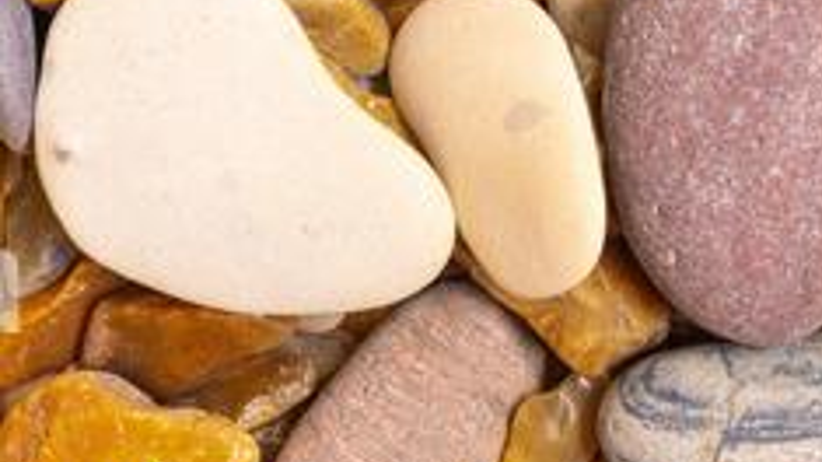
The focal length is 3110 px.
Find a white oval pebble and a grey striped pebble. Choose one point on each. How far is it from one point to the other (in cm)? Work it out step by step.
White oval pebble: at (225, 148), depth ~ 34.8 cm
Grey striped pebble: at (778, 428), depth ~ 35.2 cm
Offset in the image plane ~ 7.0 cm
Depth offset = 35.2 - 34.8 = 0.4 cm
Straight-line distance = sqrt(offset in the image plane**2 + depth offset**2) = sqrt(7.0**2 + 0.4**2) = 7.0 cm
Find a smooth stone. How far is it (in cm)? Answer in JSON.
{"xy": [760, 85], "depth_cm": 35.2}
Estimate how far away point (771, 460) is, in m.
0.352
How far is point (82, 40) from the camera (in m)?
0.348
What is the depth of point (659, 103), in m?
0.351
